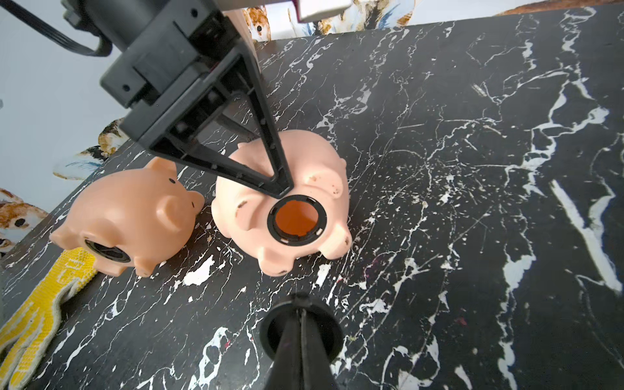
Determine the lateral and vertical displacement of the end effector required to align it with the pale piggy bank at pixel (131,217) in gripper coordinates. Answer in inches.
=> left 6.5 and down 0.8
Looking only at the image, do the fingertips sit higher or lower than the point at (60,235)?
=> lower
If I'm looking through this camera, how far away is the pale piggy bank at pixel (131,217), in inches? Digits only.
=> 8.2
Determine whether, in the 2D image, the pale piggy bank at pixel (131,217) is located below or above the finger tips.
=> above
